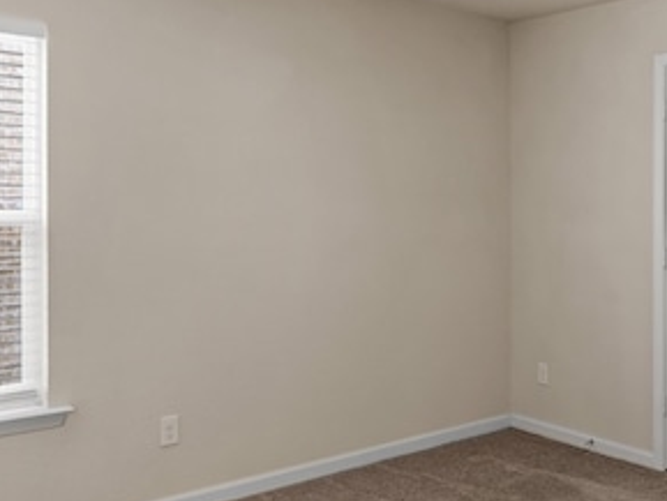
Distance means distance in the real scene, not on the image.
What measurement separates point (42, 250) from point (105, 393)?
2.10 ft

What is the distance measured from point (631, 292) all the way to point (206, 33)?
8.22 feet

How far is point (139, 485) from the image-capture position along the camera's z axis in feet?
12.0

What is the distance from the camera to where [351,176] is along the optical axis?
14.0 feet

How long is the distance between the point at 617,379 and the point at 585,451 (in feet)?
1.45

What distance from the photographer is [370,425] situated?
4415mm

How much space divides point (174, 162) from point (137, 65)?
1.42ft

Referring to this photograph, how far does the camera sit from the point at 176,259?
3.69 meters

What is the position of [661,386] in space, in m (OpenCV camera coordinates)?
(1.67, 0.69, 4.19)

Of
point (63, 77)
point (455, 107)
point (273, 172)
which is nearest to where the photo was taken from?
point (63, 77)

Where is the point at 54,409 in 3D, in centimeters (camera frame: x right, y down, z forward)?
(-108, 61, 337)

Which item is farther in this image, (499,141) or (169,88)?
(499,141)

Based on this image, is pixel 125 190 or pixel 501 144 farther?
pixel 501 144

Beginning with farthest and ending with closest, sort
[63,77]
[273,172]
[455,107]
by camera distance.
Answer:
[455,107]
[273,172]
[63,77]

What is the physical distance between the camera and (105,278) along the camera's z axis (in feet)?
11.4

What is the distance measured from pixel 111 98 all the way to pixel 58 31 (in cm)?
32

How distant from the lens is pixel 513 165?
4.96 metres

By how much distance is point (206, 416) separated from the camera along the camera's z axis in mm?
3821

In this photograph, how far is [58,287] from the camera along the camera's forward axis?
11.1ft

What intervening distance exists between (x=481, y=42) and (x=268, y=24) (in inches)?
57.5

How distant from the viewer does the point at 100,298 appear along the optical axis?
3482mm

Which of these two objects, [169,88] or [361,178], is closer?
[169,88]

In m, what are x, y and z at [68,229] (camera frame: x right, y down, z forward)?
(-1.04, -0.09, 3.38)
